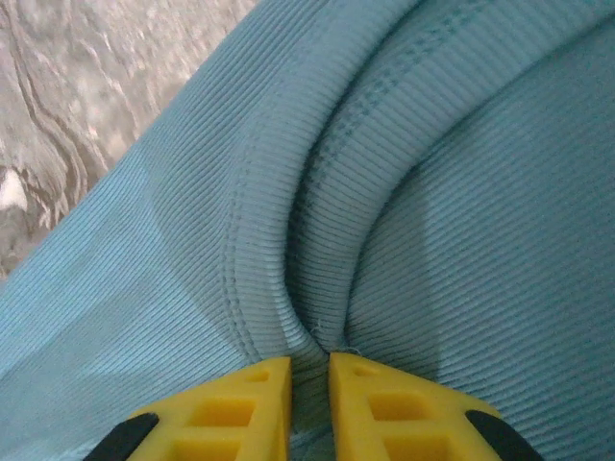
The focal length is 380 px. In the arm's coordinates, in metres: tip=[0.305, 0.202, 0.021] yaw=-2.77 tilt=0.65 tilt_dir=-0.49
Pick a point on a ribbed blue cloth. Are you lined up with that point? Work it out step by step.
Ribbed blue cloth: at (377, 180)
Going straight down, the gripper lands at: (313, 372)
Gap right in the image ≈ 0.019 m
Gap up in the image ≈ 0.046 m
Image right, in the arm's axes = (cos(yaw), sin(yaw)) = (cos(-2.77), sin(-2.77)) = (-0.932, -0.363)
Image up, in the arm's axes = (-sin(yaw), cos(yaw)) = (0.363, -0.932)
Move = gap right × image right + gap up × image up = 0.019 × (-0.932, -0.363) + 0.046 × (0.363, -0.932) = (-0.001, -0.050) m
New position = tip + move = (0.305, 0.202) + (-0.001, -0.050) = (0.304, 0.152) m
Length of the move = √((-0.001)² + (-0.050)²) = 0.050 m
Lined up (within 0.02 m)? 0.050 ≥ 0.02, so no
